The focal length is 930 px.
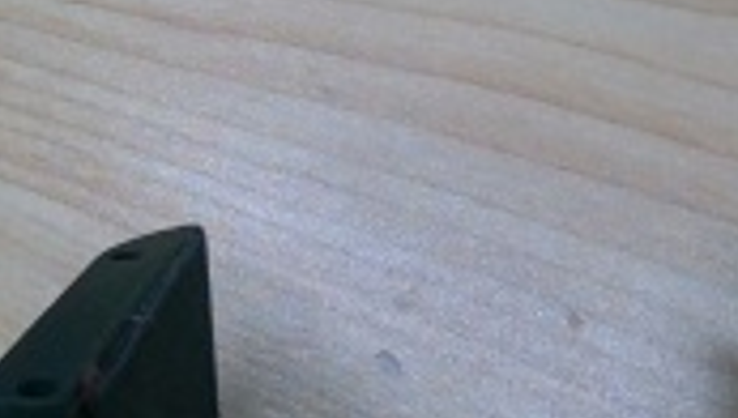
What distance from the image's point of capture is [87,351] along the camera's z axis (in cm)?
6.9

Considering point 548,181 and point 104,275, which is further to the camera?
point 548,181

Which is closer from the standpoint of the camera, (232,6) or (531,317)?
(531,317)

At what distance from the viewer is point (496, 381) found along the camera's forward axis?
106 mm

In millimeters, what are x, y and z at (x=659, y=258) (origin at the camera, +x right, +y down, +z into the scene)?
(36, 6, 113)

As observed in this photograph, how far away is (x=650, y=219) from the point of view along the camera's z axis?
0.115m

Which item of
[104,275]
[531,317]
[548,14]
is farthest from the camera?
[548,14]

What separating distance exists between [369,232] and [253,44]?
0.115 ft

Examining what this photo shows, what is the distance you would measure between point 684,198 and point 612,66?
2.3cm

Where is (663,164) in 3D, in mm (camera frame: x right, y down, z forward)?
(39, -6, 120)

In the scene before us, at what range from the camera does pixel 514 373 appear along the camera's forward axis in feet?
0.349

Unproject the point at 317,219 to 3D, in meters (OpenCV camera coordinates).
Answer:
(-0.006, 0.001, 0.118)

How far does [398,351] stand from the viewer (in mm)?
109

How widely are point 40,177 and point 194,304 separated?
1.86 inches

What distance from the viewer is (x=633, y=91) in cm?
12.6

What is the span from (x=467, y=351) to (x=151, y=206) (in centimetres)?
4.5

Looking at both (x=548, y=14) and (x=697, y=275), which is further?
(x=548, y=14)

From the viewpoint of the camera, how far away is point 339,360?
4.27 inches

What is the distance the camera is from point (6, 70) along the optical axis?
0.440ft

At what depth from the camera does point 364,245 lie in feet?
0.381

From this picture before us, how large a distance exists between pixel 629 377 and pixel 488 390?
16 mm

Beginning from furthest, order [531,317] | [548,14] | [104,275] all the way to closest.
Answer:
[548,14] > [531,317] > [104,275]

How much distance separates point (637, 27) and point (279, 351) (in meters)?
0.069
